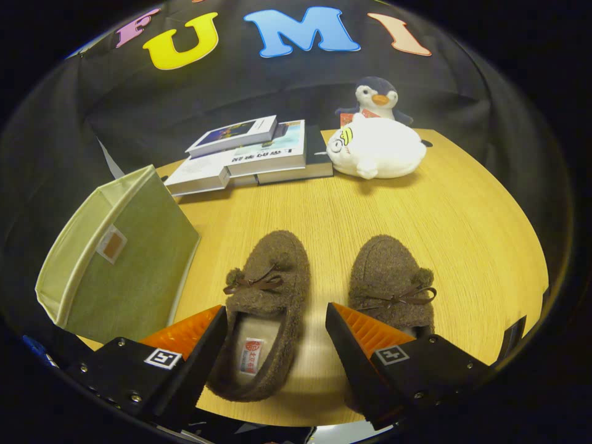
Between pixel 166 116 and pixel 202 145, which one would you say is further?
pixel 166 116

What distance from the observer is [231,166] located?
38.9 cm

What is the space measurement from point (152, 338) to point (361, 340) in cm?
11.7

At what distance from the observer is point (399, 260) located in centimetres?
18.2

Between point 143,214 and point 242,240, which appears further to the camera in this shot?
point 242,240

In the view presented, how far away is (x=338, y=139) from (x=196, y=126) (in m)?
0.621

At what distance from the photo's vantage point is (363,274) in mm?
185

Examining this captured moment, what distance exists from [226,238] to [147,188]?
0.558 feet

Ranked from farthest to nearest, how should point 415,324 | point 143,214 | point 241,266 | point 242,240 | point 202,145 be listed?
point 202,145, point 242,240, point 241,266, point 143,214, point 415,324

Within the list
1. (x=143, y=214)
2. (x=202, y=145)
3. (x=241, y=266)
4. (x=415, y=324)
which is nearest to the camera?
(x=415, y=324)

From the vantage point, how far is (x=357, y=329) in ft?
0.333

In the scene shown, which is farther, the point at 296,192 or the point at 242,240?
the point at 296,192

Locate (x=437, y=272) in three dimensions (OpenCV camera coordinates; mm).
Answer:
(195, 75, 218)

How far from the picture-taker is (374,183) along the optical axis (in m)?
0.368

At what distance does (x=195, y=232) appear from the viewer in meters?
0.344

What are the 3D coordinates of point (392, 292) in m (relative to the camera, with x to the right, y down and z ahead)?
(0.087, 0.070, 0.155)

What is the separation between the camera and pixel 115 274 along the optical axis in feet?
0.506

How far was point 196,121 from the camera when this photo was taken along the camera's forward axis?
646 mm

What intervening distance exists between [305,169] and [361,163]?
118mm

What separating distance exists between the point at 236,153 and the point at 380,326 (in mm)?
449

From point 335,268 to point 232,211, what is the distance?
24.3cm

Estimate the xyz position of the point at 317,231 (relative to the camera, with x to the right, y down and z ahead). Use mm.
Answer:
(33, 17, 314)

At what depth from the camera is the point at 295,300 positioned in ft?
0.584
